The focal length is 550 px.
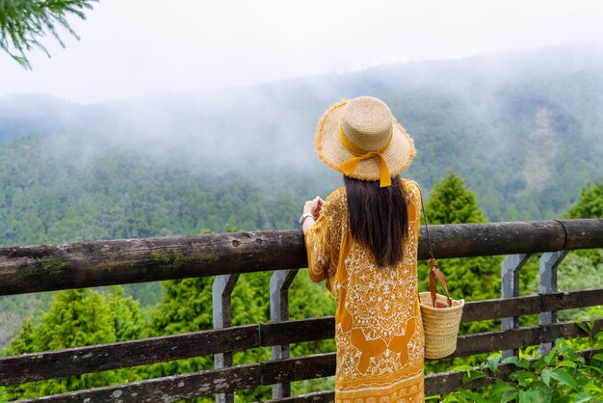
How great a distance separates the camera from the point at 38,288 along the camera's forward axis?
1.77m

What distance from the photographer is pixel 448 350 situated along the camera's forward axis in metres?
2.21

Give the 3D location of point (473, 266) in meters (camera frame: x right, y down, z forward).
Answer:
(4.30, 1.63, 13.82)

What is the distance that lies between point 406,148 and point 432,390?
1249 mm

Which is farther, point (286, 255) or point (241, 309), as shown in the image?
point (241, 309)

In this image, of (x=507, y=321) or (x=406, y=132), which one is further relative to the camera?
(x=507, y=321)

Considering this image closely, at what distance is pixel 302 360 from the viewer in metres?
2.28

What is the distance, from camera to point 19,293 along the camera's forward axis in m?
1.73

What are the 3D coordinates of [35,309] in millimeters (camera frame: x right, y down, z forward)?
(-17905, 7285, 37125)

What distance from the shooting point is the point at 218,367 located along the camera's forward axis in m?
2.18

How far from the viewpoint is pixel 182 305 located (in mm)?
12672

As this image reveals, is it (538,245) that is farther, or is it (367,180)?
(538,245)

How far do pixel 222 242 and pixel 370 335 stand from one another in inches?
25.2

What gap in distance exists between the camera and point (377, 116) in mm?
1936

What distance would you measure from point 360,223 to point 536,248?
1.18m

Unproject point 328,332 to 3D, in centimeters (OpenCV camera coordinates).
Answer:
(12, 55, 234)

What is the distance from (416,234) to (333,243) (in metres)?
0.33

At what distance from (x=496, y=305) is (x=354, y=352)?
1.02 metres

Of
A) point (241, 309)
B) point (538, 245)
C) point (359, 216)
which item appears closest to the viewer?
point (359, 216)

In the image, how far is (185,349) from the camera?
206 cm

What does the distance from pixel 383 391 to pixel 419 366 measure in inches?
7.2

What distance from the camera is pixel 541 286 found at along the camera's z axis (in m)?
2.93

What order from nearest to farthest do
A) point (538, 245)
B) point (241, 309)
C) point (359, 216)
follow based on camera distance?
point (359, 216) < point (538, 245) < point (241, 309)
